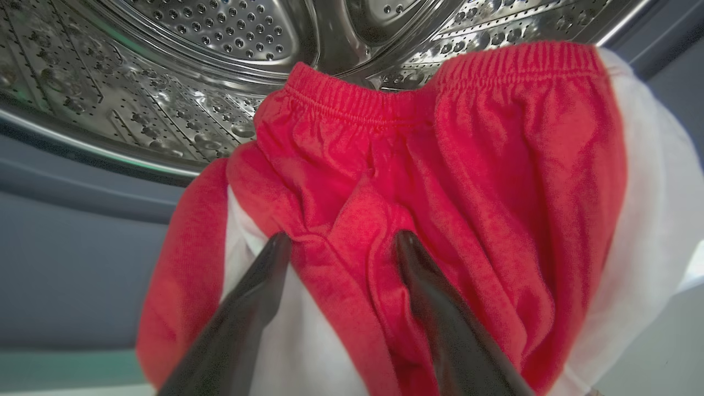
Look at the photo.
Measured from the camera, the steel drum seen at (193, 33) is 30 cm away.
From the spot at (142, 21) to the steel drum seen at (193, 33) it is 5 cm.
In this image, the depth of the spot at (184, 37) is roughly 30 cm.
